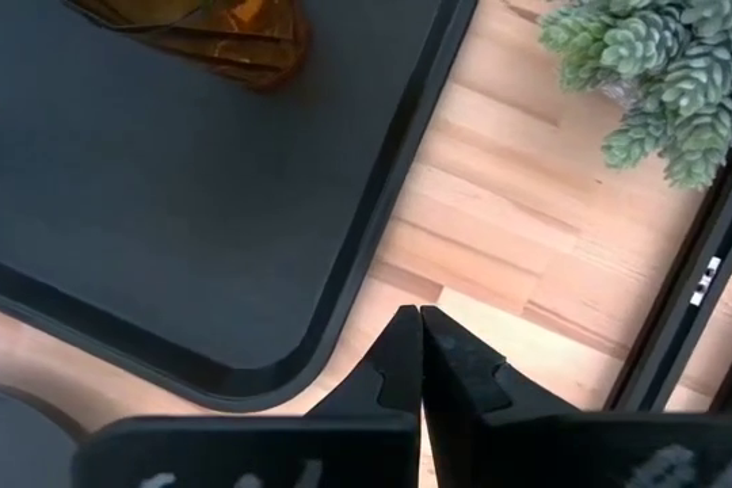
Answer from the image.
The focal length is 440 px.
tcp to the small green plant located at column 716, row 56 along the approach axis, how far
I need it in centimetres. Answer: 6.3cm
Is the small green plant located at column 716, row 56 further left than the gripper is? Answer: no
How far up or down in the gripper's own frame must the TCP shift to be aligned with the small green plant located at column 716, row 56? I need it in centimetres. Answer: 6.4cm up
